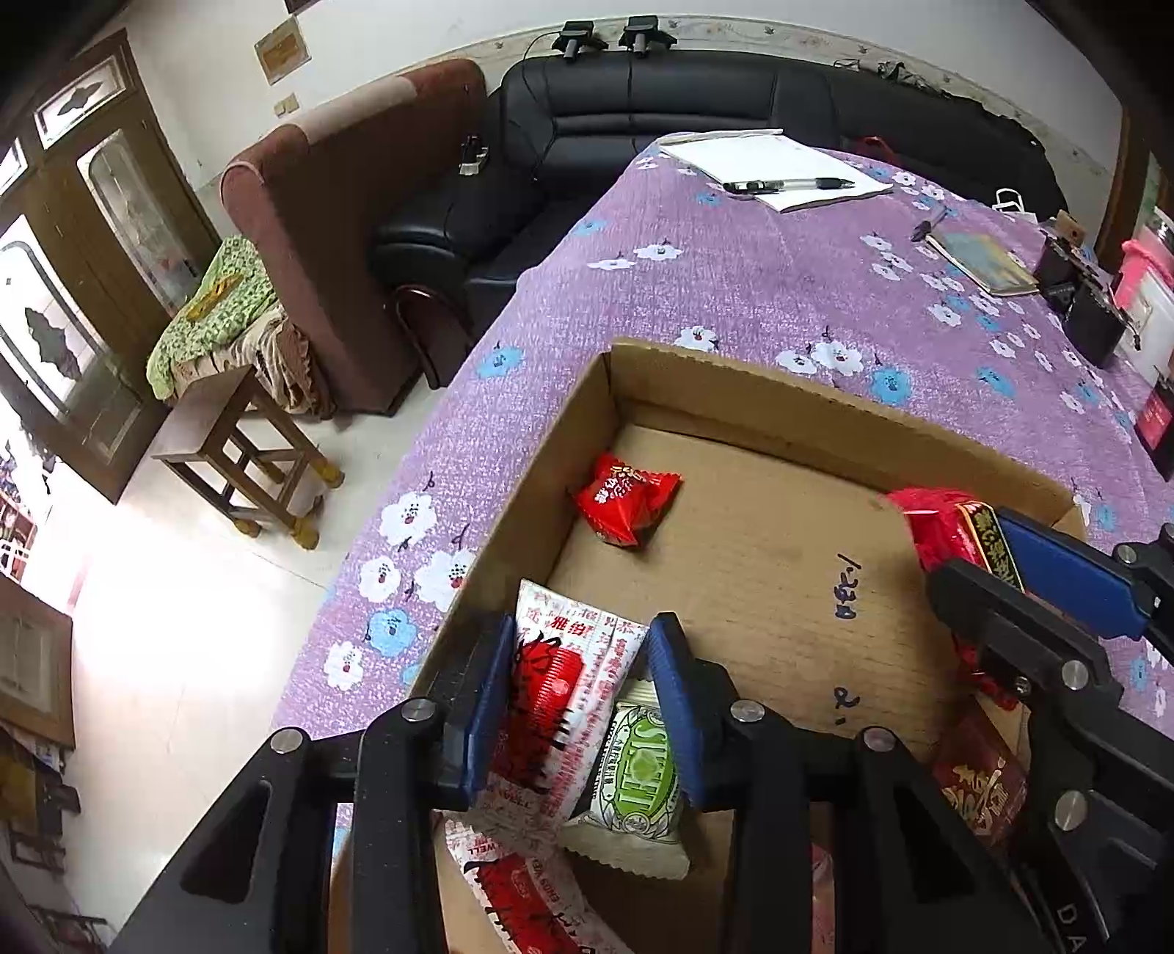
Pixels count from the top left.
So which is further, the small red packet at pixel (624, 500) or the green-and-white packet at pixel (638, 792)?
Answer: The small red packet is deeper.
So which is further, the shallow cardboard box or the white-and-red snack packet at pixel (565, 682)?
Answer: The shallow cardboard box is deeper.
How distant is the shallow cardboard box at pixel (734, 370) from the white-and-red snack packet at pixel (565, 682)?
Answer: I'd say 10.7 cm.
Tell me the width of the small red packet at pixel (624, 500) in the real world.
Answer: My estimate is 2.7 cm.
